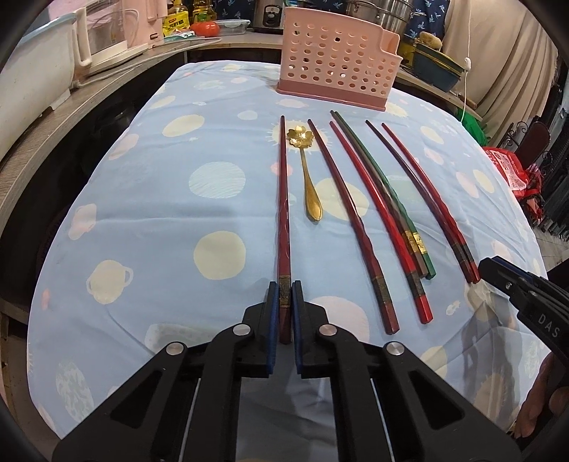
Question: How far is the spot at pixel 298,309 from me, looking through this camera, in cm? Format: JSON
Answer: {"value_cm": 9.0}

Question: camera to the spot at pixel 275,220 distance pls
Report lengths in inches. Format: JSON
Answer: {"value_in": 6.2}

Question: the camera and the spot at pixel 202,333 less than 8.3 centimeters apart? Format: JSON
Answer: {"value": false}

